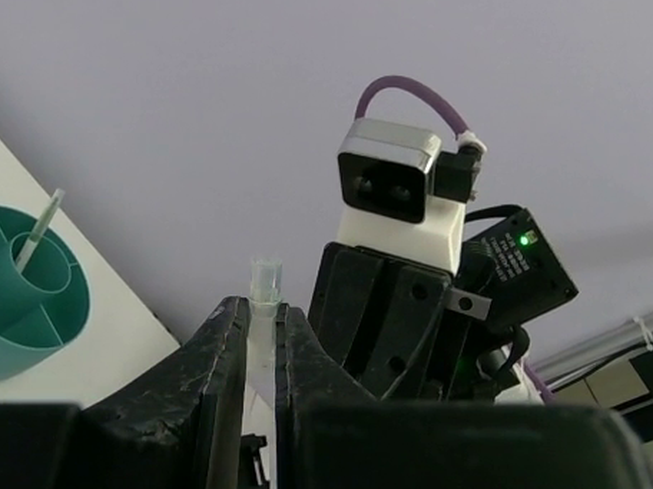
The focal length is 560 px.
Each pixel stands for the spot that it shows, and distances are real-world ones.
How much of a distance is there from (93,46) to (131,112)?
0.090 m

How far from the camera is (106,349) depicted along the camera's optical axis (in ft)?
2.185

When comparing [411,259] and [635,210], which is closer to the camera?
[411,259]

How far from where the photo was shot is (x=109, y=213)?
76.8 centimetres

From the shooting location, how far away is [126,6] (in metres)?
0.659

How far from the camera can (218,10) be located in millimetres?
657

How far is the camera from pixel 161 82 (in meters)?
0.694

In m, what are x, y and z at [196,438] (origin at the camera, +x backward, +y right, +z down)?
(-0.059, -0.014, 0.021)

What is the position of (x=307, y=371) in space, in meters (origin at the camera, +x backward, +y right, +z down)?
(-0.095, -0.003, 0.021)

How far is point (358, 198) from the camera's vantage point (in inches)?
10.57

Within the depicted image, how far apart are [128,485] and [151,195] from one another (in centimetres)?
75.3

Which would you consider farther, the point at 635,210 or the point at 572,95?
the point at 635,210

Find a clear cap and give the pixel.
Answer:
[264, 283]

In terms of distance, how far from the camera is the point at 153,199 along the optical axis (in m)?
0.757

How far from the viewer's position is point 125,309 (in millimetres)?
736

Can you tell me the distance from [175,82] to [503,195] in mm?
432

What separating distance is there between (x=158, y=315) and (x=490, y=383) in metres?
0.582

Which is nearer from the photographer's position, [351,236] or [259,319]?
[259,319]
